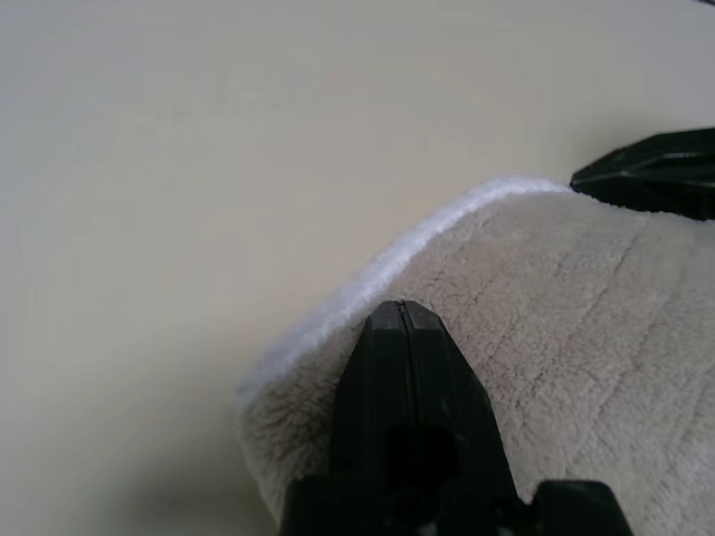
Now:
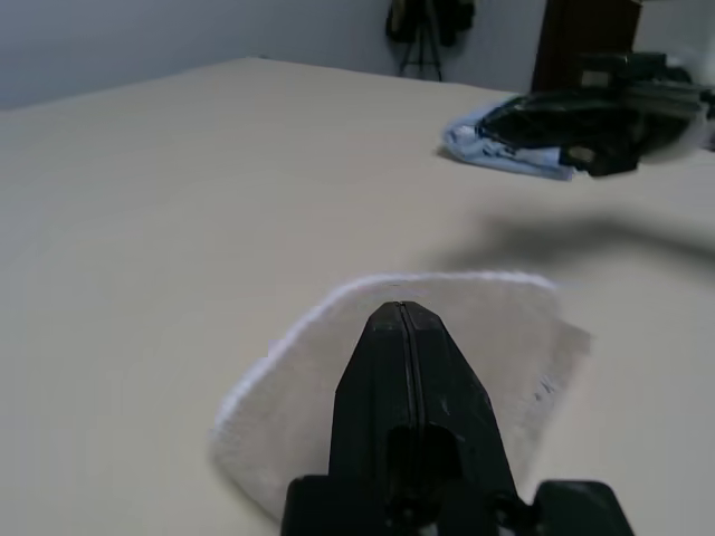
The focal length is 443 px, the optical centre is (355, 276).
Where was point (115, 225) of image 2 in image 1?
out of view
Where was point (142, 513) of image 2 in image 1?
[114, 432]
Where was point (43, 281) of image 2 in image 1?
[57, 32]
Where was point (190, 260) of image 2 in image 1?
[263, 45]
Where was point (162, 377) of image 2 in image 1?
[189, 213]
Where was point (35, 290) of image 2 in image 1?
[44, 42]
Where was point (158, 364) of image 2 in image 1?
[187, 190]
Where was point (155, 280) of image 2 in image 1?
[209, 64]
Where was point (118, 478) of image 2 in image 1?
[92, 360]
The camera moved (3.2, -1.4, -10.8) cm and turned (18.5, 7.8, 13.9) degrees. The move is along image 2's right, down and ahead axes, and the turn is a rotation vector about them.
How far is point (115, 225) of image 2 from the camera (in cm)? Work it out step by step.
Same point in image 1: out of view, so can't triangulate
Estimated depth ~ 41.2 cm
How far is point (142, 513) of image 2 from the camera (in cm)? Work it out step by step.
Same point in image 1: (114, 432)
Lens distortion: small
Corrected for the turn = (114, 432) rotated by (-18.5, -7.8, -13.9) degrees = (41, 735)
Parallax in y = 735 - 513 = 222 px
Pixels from centre = 735 - 276 = 459 px
Depth = (focal length * move down - pixels from centre * move ahead) / parallax = (443 * (-1.4) - 459 * (-10.8)) / 222 = (-620.2 - (-4957.2)) / 222 = 4337 / 222 = 19.5 cm
